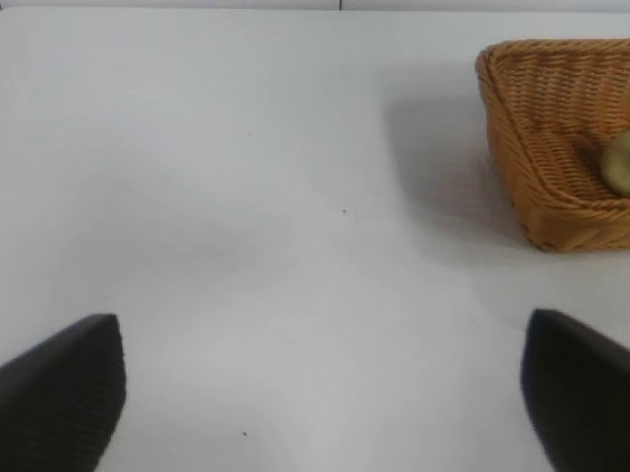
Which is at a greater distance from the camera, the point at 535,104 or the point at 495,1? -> That would be the point at 495,1.
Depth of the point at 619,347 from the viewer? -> 10.1 cm.
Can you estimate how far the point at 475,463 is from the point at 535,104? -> Looks like 32.6 cm.
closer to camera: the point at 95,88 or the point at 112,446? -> Looks like the point at 112,446.
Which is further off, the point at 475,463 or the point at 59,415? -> The point at 475,463 sits farther back.
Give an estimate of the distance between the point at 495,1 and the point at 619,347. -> Around 66.6 cm.
